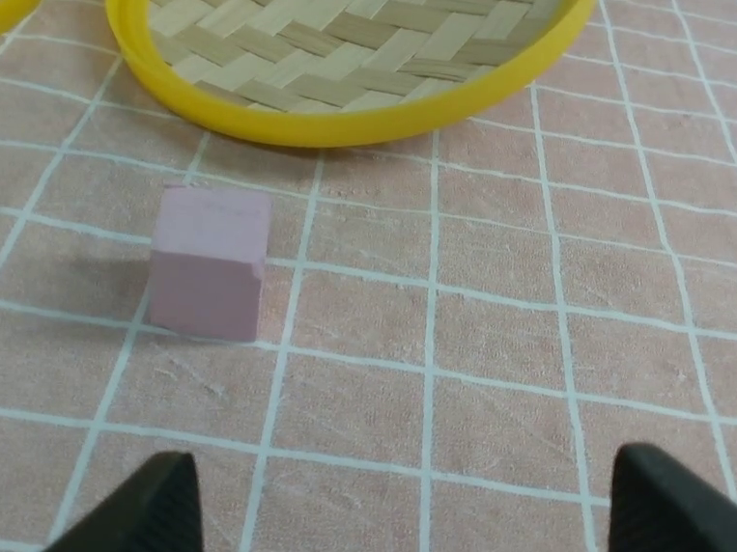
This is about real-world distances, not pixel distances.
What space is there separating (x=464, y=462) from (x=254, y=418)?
65mm

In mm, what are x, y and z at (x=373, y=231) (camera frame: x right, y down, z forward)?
(2, -17, 338)

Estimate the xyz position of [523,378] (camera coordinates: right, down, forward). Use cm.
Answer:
(5.2, 3.5, 29.3)

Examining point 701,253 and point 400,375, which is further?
point 701,253

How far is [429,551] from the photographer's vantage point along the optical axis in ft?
0.794

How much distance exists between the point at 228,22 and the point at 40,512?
258 millimetres

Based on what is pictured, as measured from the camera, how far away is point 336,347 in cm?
29.2

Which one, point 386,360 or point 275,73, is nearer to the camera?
point 386,360

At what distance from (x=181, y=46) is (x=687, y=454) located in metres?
0.274

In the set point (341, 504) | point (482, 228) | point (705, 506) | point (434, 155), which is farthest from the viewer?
point (434, 155)

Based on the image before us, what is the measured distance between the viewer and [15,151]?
0.339m

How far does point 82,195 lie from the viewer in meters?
0.326

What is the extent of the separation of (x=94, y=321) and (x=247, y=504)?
84mm

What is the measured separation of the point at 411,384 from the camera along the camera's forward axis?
285 millimetres

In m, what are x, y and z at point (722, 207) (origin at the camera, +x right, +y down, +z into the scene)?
(0.155, -0.030, 0.384)

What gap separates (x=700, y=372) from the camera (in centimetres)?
30.9

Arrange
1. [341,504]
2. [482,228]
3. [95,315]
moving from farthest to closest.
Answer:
[482,228] > [95,315] > [341,504]

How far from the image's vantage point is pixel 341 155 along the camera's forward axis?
37.0 centimetres

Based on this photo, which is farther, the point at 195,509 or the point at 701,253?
the point at 701,253

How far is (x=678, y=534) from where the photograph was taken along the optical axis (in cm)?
9.5

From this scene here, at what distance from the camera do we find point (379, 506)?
25.0cm

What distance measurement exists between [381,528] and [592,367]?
10.1 centimetres

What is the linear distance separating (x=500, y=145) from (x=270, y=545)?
22.3 centimetres
